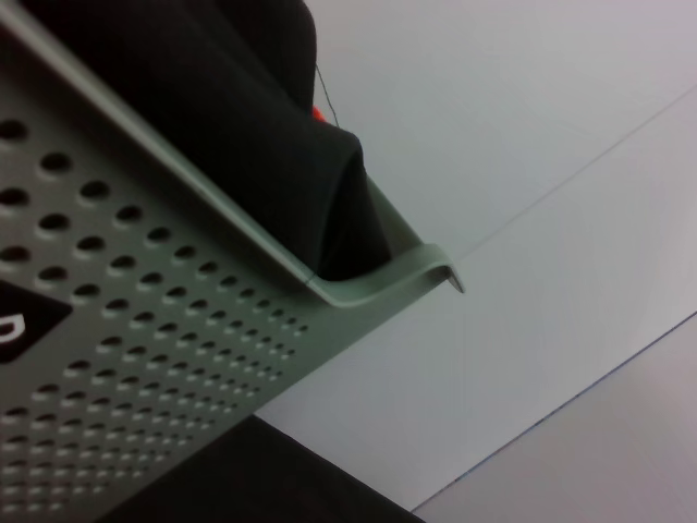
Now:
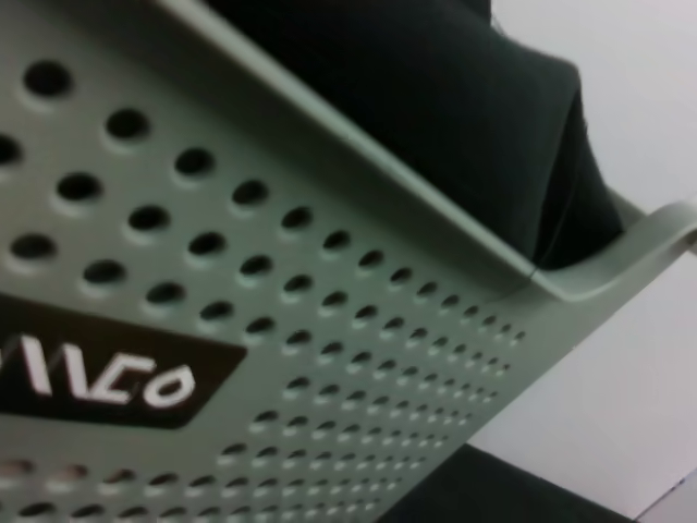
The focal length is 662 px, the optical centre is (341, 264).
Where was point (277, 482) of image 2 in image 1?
[80, 422]
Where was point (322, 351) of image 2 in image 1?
[135, 318]
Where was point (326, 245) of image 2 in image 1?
[149, 237]
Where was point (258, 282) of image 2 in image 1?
[90, 257]
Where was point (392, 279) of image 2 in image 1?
[200, 269]
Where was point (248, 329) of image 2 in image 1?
[76, 292]
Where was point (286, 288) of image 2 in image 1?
[113, 264]
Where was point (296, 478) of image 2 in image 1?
[98, 422]
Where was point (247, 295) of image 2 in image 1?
[79, 265]
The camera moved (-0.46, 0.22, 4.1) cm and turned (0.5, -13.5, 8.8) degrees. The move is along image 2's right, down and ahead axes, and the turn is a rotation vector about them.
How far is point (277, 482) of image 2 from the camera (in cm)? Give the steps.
Same point in image 1: (80, 422)
Lens distortion: small
Without the rotation = (80, 422) rotated by (-0.5, 13.5, -8.8) degrees = (272, 443)
Parallax in y = 443 − 482 = -39 px
Pixels from centre = 443 − 264 = 179 px
Depth = (focal length × move down − pixels from centre × move ahead) ÷ parallax = (662 × 0.22 − 179 × 4.1) ÷ (-39) = (145.64 − 733.9) ÷ (-39) = -588.26 ÷ (-39) = 15.1 cm
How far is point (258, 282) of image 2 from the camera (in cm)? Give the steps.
Same point in image 1: (90, 257)
Lens distortion: small
Without the rotation = (90, 257) rotated by (-0.5, 13.5, -8.8) degrees = (258, 288)
Parallax in y = 288 − 282 = 6 px, too small to triangulate
Depth ≈ 10.6 cm
